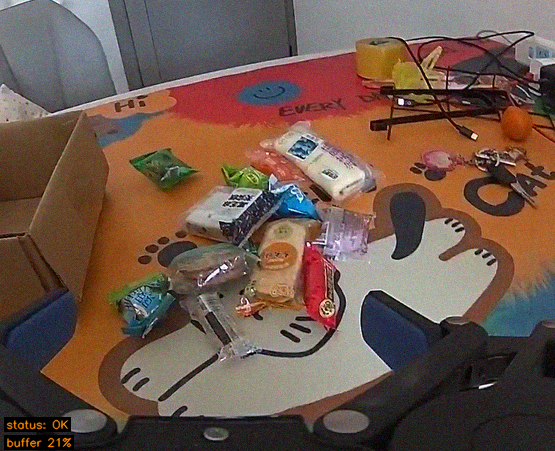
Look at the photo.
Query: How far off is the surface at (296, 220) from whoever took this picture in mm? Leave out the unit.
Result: 376
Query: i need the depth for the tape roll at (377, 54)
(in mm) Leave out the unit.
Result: 625
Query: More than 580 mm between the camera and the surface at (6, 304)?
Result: no
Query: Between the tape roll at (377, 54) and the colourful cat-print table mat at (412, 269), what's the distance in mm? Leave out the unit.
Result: 397
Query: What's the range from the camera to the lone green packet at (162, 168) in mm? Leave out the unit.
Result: 452
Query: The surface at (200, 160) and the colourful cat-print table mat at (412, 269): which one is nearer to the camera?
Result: colourful cat-print table mat at (412, 269)
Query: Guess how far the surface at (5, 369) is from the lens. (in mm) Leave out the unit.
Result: 65
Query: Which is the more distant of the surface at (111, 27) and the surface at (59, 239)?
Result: surface at (111, 27)
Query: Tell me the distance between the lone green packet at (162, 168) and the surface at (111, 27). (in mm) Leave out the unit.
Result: 1742
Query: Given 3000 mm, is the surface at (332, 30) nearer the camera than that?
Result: yes
